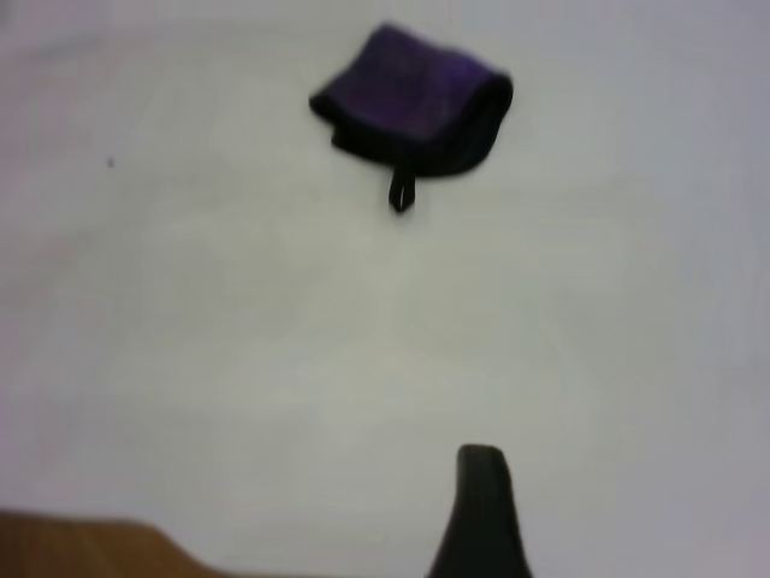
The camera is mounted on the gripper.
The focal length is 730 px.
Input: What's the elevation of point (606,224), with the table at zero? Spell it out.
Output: Zero centimetres.
